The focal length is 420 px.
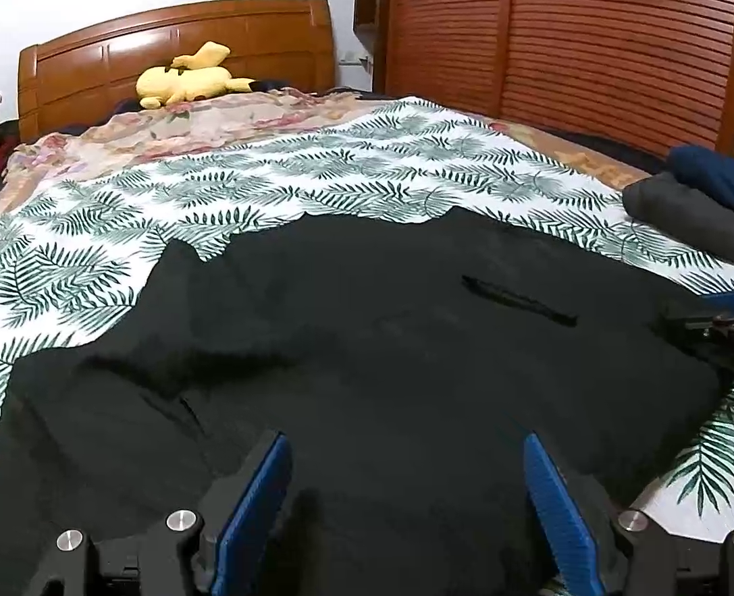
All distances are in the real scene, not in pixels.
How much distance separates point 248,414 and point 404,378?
7.4cm

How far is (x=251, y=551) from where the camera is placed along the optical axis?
0.258 feet

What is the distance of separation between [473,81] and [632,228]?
0.904 m

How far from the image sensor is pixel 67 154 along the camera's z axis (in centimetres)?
102.8

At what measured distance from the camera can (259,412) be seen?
0.588ft

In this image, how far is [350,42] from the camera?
5.999 feet

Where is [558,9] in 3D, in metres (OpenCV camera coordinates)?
(0.450, -0.741, 0.784)

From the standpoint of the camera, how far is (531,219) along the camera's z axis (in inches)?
18.70

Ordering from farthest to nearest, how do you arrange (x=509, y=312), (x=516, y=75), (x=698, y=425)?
(x=516, y=75) > (x=509, y=312) > (x=698, y=425)

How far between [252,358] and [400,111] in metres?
0.897

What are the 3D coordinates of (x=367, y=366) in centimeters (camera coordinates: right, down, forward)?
(0.0, 3.4, 20.3)

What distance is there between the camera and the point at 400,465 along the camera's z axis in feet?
0.483

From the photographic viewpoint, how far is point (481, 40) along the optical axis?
1060mm

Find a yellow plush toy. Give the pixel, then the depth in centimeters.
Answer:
(188, 81), 132.7 centimeters

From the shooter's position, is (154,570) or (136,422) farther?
(136,422)

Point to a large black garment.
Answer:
(349, 368)

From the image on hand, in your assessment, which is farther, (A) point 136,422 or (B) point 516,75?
(B) point 516,75

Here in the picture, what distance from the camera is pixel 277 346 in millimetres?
212

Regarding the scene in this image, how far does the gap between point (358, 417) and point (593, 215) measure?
47.7cm

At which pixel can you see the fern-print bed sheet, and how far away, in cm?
(79, 258), 41.0 cm
